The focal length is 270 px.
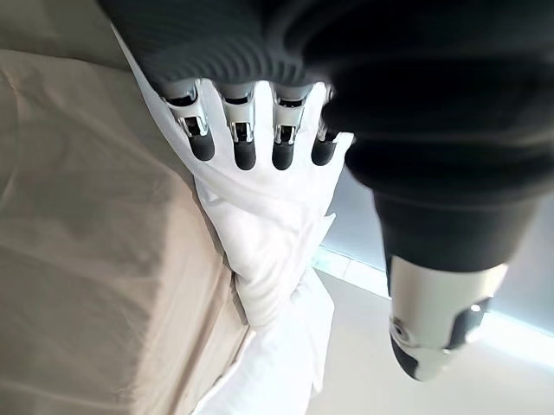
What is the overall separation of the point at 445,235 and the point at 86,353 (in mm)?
458

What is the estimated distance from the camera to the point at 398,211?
0.073 m

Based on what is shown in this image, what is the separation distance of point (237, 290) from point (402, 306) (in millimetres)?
407

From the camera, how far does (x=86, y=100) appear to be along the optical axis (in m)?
0.295

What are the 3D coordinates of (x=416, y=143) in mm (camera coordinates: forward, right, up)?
(61, 30, 18)

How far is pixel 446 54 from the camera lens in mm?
48

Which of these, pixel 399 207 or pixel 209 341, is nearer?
pixel 399 207

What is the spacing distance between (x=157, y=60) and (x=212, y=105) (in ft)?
0.587

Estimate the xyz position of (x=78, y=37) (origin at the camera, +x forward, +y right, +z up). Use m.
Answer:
(0.270, -0.205, 0.186)

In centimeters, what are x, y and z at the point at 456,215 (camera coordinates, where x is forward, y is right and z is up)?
(6.5, 4.2, 0.2)

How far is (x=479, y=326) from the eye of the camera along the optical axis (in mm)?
97

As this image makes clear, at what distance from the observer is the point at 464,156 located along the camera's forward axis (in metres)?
0.058

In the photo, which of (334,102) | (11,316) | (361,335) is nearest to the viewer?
(334,102)

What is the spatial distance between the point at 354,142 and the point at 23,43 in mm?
393

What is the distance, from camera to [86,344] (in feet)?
1.195

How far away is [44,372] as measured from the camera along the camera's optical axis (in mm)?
355

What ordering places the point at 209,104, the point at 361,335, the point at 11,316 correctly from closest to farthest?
the point at 209,104
the point at 11,316
the point at 361,335

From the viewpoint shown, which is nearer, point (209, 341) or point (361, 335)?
point (209, 341)

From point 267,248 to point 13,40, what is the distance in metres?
0.374

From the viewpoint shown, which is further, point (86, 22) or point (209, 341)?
point (209, 341)

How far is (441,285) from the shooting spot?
0.270 ft

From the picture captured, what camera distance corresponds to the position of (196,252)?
0.363 metres

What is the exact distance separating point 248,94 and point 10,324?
1.475 ft
